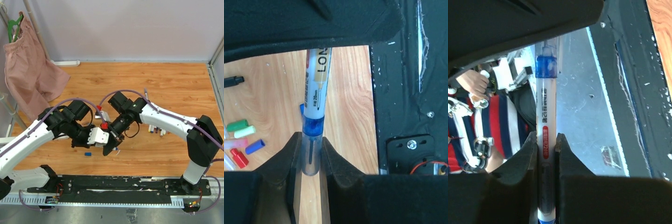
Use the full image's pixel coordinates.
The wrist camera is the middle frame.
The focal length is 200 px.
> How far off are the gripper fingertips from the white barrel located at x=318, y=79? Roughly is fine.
7 cm
